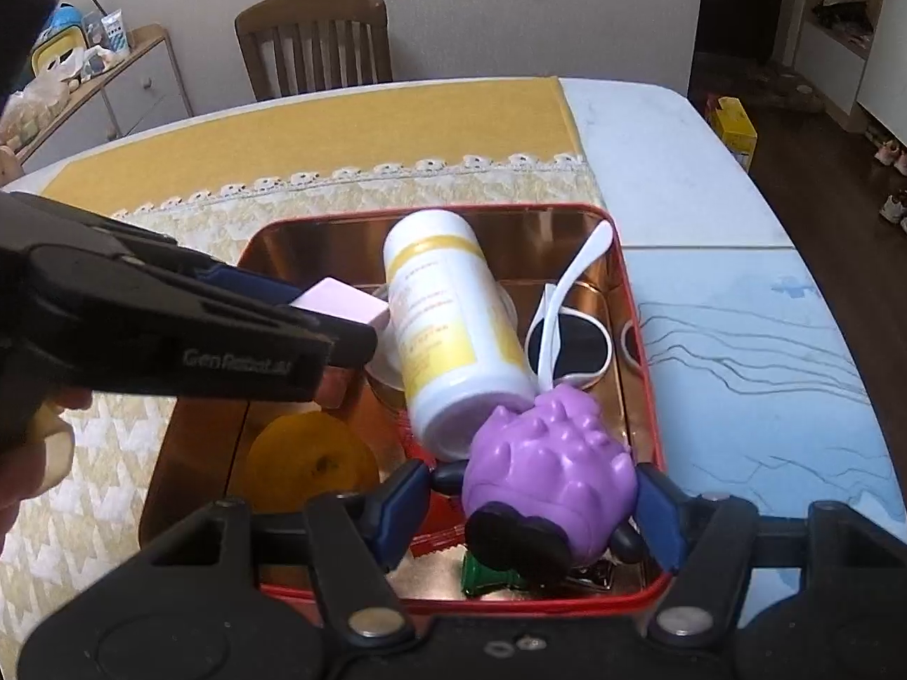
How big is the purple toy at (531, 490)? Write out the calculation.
True size ≈ 4.4 cm
Opposite edges: (466, 514), (630, 456)
Size in the image = sqrt((630 - 466)^2 + (514 - 456)^2) = 174 px
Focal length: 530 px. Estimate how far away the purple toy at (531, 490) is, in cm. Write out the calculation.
Distance from the camera = focal length * true size / size in the image = 530 * 4.4 / 174 = 13.4 cm
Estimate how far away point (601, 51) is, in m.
1.09
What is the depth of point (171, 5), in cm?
81.9
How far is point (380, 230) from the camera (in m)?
0.25
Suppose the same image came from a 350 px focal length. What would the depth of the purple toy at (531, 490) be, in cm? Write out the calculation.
Distance from the camera = focal length * true size / size in the image = 350 * 4.4 / 174 = 8.9 cm
